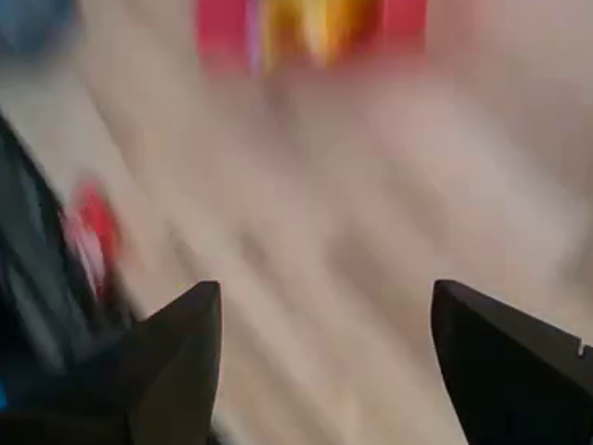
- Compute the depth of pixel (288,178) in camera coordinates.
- Around 37 cm.
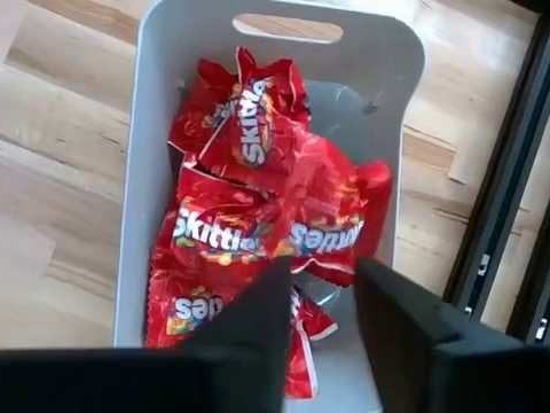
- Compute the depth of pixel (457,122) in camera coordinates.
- Around 26 cm.
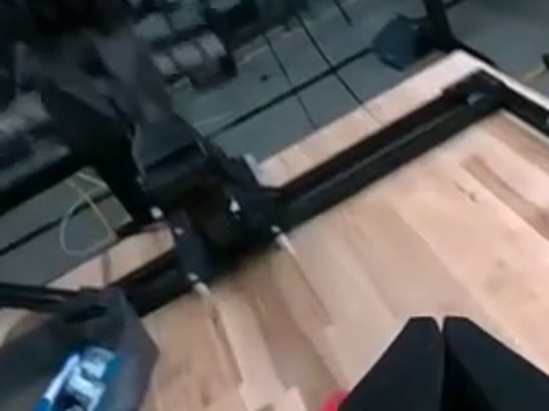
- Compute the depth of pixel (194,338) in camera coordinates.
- Around 72 cm.
